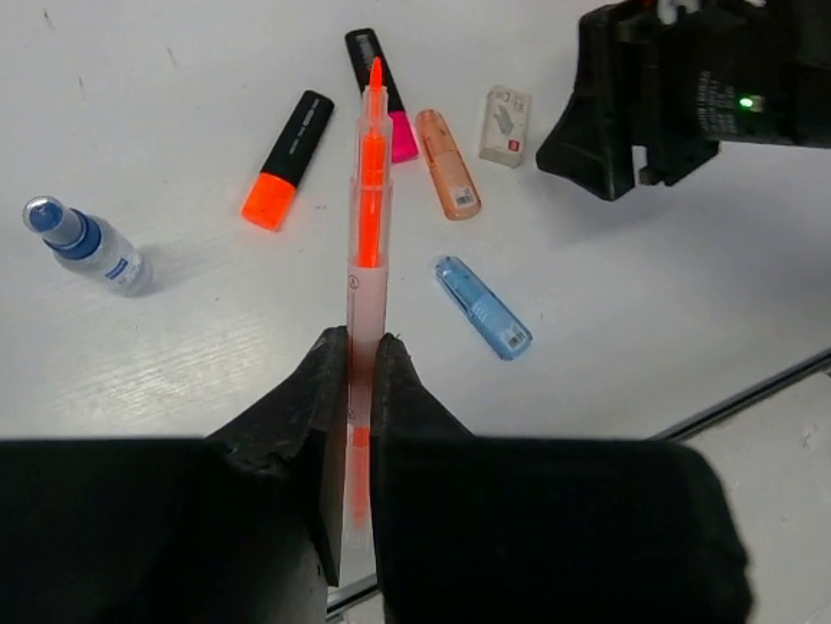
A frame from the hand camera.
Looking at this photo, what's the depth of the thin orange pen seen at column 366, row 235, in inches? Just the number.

5.0

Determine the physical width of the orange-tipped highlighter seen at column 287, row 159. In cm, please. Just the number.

2.6

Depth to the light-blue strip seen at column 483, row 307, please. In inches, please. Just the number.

15.4

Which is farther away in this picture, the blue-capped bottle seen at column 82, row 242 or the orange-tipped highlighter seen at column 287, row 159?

orange-tipped highlighter

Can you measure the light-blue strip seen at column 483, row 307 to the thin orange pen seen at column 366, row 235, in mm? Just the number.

275

